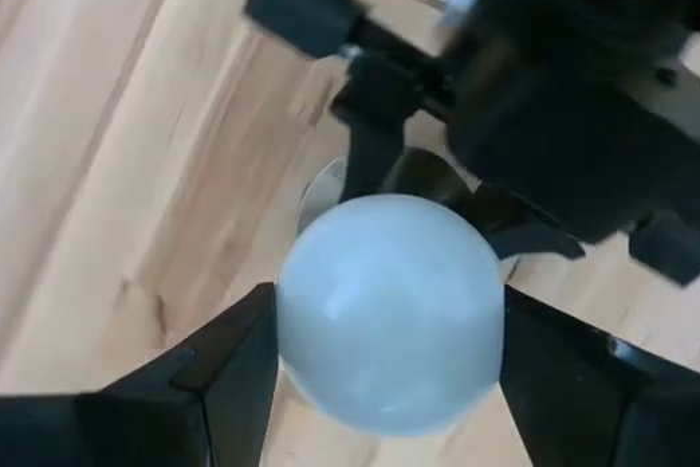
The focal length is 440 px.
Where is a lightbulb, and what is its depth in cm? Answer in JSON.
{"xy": [393, 291], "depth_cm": 8.8}
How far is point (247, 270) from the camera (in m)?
0.22
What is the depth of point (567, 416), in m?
0.07
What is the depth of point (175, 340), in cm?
22.0
